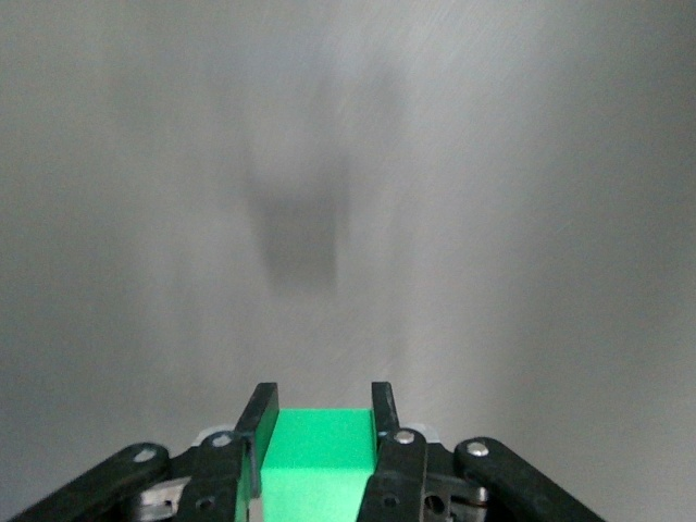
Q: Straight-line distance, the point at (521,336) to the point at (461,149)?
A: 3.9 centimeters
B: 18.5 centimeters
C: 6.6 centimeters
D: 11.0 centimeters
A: D: 11.0 centimeters
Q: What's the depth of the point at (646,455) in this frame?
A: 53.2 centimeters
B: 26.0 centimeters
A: B: 26.0 centimeters
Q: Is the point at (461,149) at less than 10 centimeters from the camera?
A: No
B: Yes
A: A: No
